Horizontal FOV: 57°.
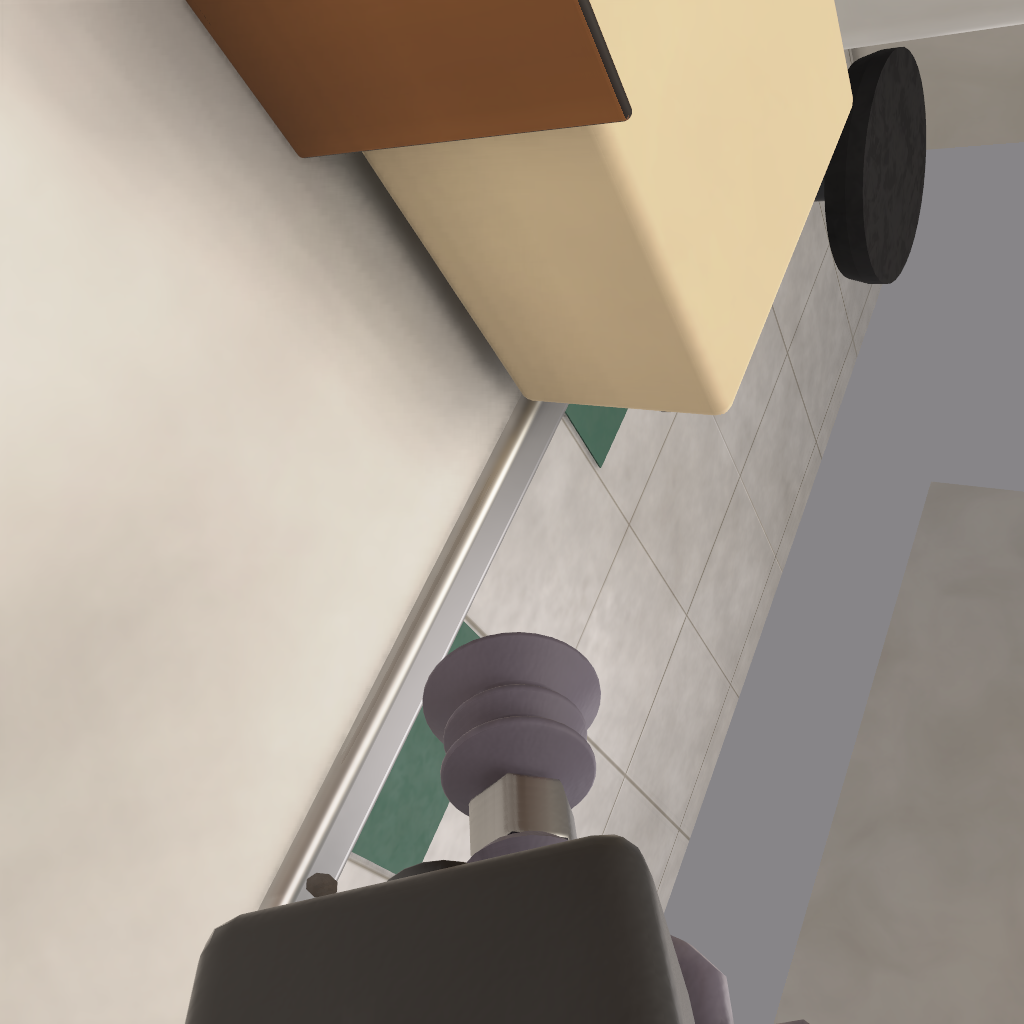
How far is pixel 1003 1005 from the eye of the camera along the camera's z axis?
11.211 ft

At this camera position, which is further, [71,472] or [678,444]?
[678,444]

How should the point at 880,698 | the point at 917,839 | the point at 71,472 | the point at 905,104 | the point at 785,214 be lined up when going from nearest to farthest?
the point at 71,472 < the point at 785,214 < the point at 905,104 < the point at 917,839 < the point at 880,698

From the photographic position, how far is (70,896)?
19.3cm

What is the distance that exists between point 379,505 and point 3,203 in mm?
114

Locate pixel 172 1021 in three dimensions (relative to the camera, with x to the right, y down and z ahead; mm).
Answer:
(-78, 117, 218)

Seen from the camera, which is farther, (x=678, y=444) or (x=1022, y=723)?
(x=1022, y=723)

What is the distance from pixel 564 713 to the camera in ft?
0.40

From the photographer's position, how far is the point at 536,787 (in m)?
0.11

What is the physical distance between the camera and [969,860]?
3.71 meters

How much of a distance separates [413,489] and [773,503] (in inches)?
109.67

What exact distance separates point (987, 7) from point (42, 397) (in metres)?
1.42

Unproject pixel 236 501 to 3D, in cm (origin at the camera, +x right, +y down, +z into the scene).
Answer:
(-6.2, -0.2, 21.3)

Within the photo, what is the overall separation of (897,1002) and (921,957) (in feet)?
0.62

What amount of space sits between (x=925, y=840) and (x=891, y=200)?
9.646 feet

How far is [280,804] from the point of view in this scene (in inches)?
9.32

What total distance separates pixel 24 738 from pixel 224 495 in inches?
2.46

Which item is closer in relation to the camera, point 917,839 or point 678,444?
point 678,444

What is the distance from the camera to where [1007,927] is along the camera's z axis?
3.54 m

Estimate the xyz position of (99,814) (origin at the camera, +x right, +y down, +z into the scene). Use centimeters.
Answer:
(-8.5, 6.2, 19.6)

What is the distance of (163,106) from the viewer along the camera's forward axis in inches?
7.32

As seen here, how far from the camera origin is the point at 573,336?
243 mm

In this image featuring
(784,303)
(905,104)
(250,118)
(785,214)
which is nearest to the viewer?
(250,118)
